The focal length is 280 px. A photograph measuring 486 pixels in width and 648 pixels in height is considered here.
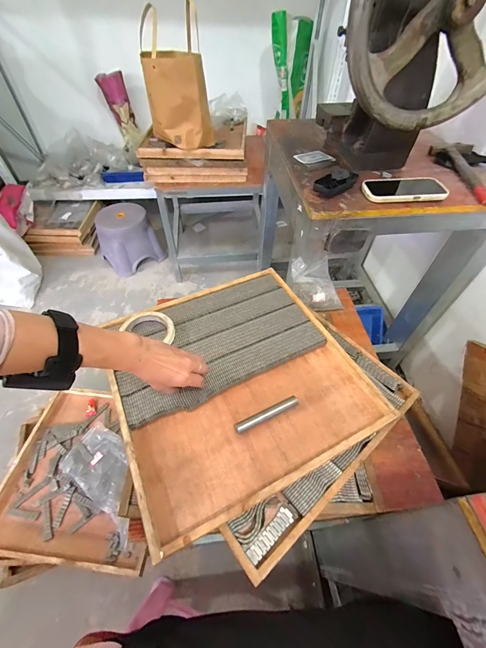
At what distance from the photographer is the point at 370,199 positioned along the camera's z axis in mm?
616

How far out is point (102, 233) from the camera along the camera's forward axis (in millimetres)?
1462

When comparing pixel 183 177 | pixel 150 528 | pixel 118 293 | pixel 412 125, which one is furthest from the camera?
pixel 118 293

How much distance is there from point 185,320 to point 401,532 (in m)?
0.473

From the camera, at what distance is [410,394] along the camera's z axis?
51.5cm

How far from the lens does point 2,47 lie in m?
1.410

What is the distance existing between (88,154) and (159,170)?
99.2cm

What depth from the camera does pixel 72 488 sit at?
71.2cm

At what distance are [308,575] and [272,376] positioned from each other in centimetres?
66.0

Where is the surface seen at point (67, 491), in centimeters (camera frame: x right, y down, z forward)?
(-43.8, 41.8, 70.9)

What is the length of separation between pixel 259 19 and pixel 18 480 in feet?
8.064

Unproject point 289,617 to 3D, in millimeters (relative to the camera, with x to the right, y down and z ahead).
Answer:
(61, 385, 373)

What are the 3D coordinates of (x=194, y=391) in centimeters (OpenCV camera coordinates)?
(-8.1, 11.3, 47.5)

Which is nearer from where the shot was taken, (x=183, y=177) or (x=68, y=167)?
(x=183, y=177)

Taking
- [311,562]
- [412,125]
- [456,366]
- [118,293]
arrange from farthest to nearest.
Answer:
[118,293]
[456,366]
[311,562]
[412,125]

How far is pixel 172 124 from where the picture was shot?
3.259 ft

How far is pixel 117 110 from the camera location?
1579mm

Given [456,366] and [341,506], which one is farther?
[456,366]

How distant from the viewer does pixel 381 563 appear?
43.4 centimetres

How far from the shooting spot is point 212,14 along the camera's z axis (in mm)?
1604

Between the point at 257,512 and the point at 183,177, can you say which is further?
the point at 183,177

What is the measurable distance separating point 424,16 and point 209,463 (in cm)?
80.4

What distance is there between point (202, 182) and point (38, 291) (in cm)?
103.9
